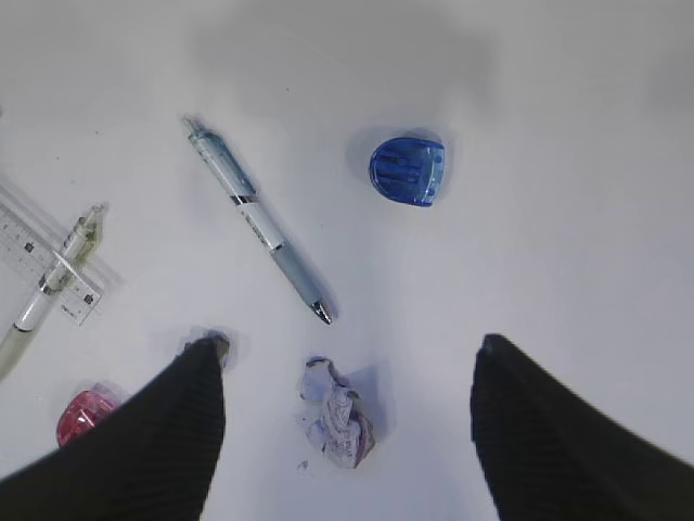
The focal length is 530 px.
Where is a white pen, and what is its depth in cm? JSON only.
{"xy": [206, 141], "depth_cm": 31.4}
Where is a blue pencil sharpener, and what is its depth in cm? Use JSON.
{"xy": [406, 167], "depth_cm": 29.5}
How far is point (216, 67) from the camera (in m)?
0.32
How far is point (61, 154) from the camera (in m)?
0.34
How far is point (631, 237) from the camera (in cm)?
29.5
